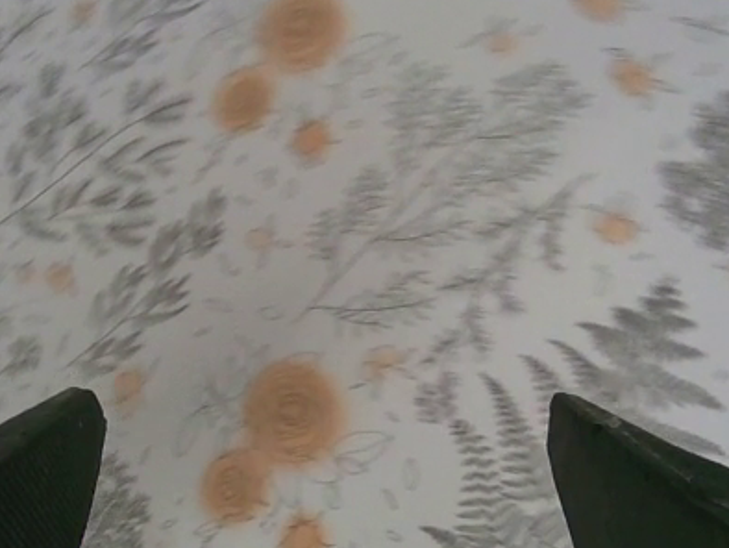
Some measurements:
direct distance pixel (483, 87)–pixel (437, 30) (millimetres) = 34
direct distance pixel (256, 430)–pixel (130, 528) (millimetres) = 74
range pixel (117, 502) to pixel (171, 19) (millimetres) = 227
